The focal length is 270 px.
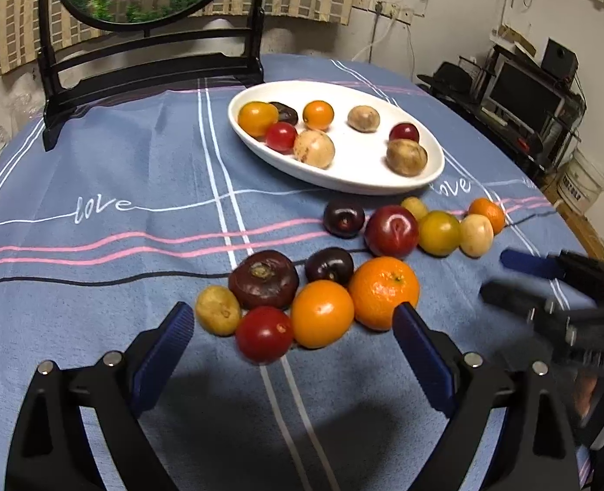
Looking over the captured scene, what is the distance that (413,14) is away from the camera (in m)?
0.830

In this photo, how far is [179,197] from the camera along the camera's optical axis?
0.677 feet

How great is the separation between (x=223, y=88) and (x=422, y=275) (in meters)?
0.407

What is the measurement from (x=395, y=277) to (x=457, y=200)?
187mm

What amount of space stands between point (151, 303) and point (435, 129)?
0.447 metres

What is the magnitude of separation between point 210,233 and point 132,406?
0.146 meters

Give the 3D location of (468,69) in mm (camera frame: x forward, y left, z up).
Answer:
(1014, -926, 938)

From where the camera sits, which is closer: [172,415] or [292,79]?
[172,415]

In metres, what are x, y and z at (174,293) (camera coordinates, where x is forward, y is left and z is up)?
(0.152, 0.079, -0.031)

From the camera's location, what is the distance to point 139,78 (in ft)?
0.966

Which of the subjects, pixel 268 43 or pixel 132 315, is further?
pixel 268 43

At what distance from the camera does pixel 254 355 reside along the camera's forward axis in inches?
4.92

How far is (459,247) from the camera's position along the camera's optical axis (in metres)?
0.224

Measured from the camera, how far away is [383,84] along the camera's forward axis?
0.455 meters

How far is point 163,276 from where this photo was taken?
0.511 ft

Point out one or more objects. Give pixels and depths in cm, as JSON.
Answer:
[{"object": "desk", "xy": [96, 162], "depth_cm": 21.3}]

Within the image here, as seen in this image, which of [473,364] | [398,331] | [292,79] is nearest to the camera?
[473,364]

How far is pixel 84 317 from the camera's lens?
127 millimetres
